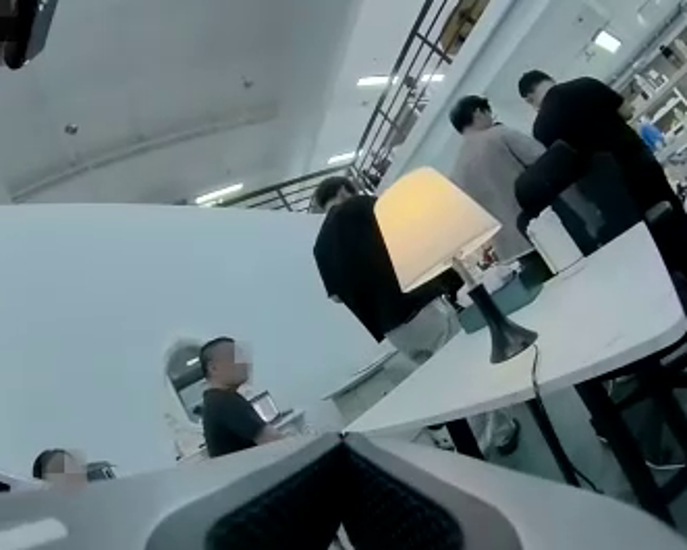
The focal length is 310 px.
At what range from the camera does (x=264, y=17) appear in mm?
3629

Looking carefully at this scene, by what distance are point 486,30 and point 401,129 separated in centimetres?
187.9

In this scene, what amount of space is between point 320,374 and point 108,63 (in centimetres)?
465.6

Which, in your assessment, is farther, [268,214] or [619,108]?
[268,214]

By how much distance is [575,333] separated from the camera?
0.373 m

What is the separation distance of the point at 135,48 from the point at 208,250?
3.289 meters

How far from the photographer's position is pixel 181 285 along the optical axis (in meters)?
2.237

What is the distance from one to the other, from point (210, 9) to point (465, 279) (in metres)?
4.777

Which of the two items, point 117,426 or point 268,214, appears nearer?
point 117,426

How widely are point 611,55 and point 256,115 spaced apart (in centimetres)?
534.7

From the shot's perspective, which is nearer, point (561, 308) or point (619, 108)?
point (561, 308)

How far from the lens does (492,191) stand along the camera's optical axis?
4.548ft

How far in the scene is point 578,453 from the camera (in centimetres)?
99.9

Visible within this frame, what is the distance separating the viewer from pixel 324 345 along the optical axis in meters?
2.372

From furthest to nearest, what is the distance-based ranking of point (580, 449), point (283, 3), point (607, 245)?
point (283, 3)
point (580, 449)
point (607, 245)

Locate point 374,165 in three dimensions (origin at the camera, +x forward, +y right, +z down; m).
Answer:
(4.876, 0.491, -1.767)

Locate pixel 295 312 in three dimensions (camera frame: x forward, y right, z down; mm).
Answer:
(2443, -377, 293)

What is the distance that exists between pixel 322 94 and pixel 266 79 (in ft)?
3.625

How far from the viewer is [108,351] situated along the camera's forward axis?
1827mm

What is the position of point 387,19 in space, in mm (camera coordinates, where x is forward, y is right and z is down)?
(3854, 608, -3737)

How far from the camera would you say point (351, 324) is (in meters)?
2.519

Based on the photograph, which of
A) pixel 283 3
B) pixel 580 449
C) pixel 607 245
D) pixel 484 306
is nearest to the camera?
pixel 484 306

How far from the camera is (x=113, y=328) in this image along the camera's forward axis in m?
1.903
